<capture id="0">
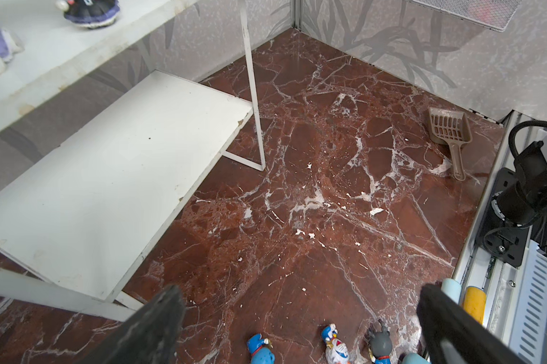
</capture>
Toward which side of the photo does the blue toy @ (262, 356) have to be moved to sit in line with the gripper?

Right.

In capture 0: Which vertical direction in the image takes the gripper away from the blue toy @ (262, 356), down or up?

Up.

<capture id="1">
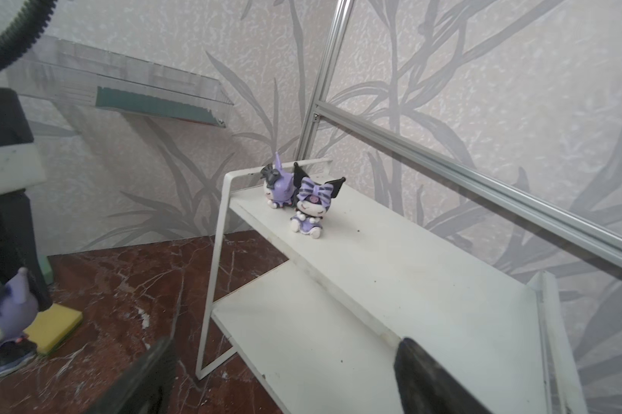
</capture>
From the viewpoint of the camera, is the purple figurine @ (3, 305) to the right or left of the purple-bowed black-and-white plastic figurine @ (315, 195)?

Left.

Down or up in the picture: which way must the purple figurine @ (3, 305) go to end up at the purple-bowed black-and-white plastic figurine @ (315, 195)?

Up.

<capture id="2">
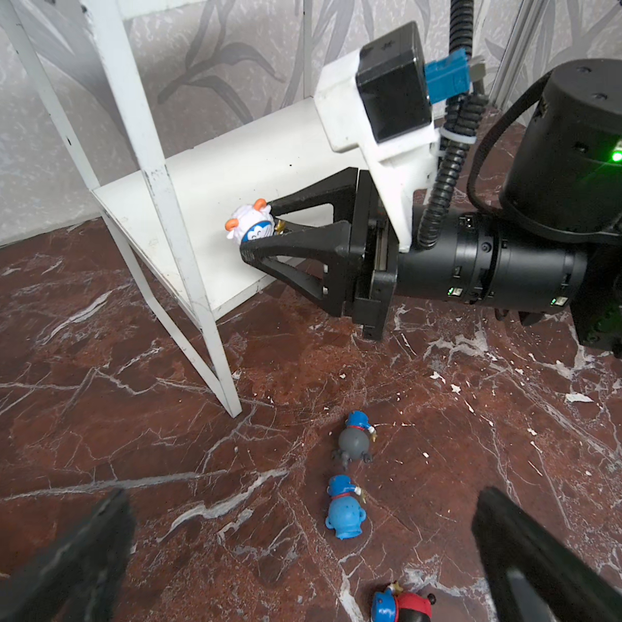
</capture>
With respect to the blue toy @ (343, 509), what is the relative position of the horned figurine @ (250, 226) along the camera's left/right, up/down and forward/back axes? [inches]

2.8 in to the left, 8.4 in up and 2.8 in back.

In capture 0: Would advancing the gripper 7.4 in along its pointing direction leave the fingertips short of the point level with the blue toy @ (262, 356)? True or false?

False.

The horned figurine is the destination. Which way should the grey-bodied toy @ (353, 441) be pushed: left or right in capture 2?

Left.

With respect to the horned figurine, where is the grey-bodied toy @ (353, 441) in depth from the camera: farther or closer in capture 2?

Farther.

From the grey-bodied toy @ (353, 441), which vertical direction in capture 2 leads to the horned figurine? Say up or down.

Up.

